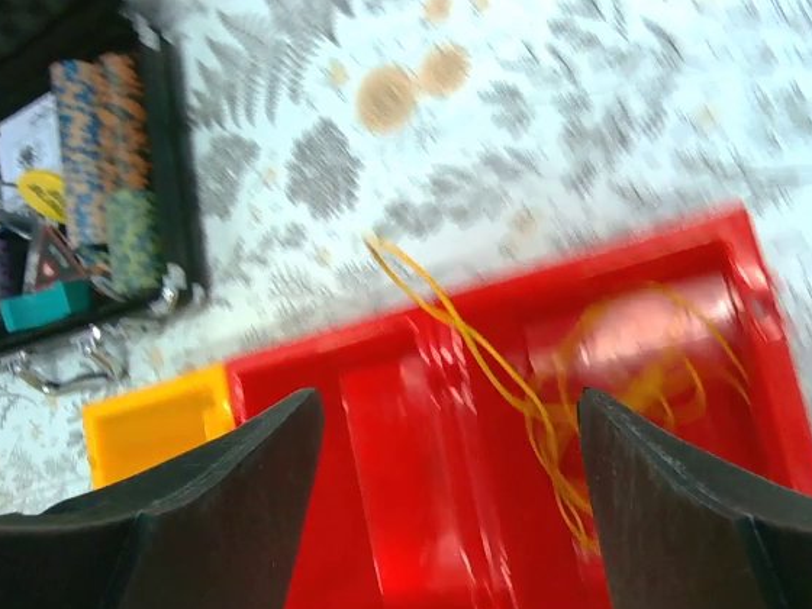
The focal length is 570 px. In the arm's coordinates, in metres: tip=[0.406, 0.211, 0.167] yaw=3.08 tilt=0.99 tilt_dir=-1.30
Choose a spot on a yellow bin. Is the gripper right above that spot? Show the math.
Yellow bin: at (142, 428)
Spot straight below the gripper: (587, 379)
Offset right in the image ≈ -0.261 m
Offset up in the image ≈ -0.034 m
Image right, in the arm's axes = (cos(yaw), sin(yaw)) = (cos(3.08), sin(3.08)) = (-0.998, 0.062)
Image up, in the arm's axes = (-sin(yaw), cos(yaw)) = (-0.062, -0.998)
Move = offset right × image right + offset up × image up = -0.261 × (-0.998, 0.062) + (-0.034) × (-0.062, -0.998) = (0.263, 0.018) m
New position = tip + move = (0.406, 0.211) + (0.263, 0.018) = (0.669, 0.229) m
Distance to move = √(0.263² + 0.018²) = 0.264 m
Lined up (within 0.02 m)? 0.264 ≥ 0.02, so no
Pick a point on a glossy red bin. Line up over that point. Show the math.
Glossy red bin: at (440, 554)
Spot straight below the gripper: (587, 379)
Offset right in the image ≈ -0.083 m
Offset up in the image ≈ -0.099 m
Image right, in the arm's axes = (cos(yaw), sin(yaw)) = (cos(3.08), sin(3.08)) = (-0.998, 0.062)
Image up, in the arm's axes = (-sin(yaw), cos(yaw)) = (-0.062, -0.998)
Move = offset right × image right + offset up × image up = -0.083 × (-0.998, 0.062) + (-0.099) × (-0.062, -0.998) = (0.089, 0.094) m
New position = tip + move = (0.406, 0.211) + (0.089, 0.094) = (0.495, 0.305) m
Distance to move = √(0.089² + 0.094²) = 0.129 m
Lined up before the move (within 0.02 m)? 0.129 ≥ 0.02, so no
